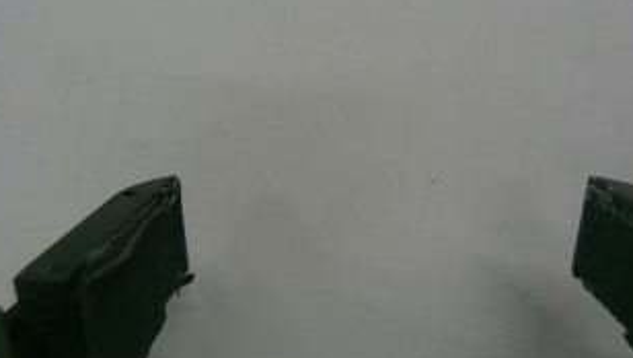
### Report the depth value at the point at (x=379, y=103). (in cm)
14.5

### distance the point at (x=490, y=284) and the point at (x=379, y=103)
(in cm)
6.5

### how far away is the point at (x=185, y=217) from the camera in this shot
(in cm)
12.6

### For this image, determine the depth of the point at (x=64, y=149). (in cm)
13.7

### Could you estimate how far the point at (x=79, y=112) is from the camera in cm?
14.4

